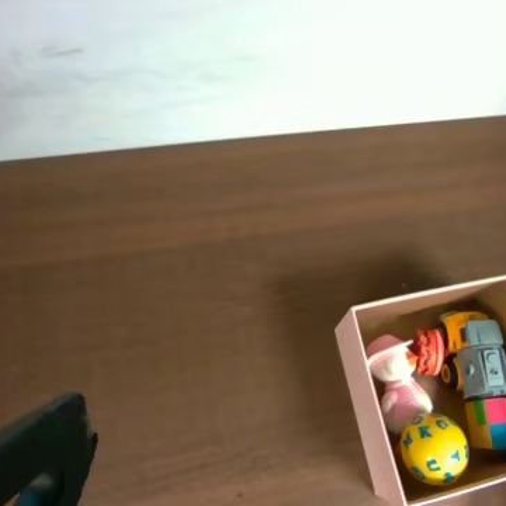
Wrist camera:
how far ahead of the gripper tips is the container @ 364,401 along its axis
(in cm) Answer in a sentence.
In the gripper's forward direction, the gap from the tips to the container @ 364,401 measures 28.1 cm.
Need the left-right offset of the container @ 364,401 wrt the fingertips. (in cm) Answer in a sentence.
Measured left/right from the fingertips, the container @ 364,401 sits 5.2 cm right.
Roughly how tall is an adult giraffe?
An adult giraffe is usually about 4.5 to 5.5 metres tall.
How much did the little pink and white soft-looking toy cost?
Can't tell from a photo.
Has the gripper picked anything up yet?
No, it doesn't appear to be holding or touching anything.
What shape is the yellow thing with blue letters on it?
Round, like a ball.
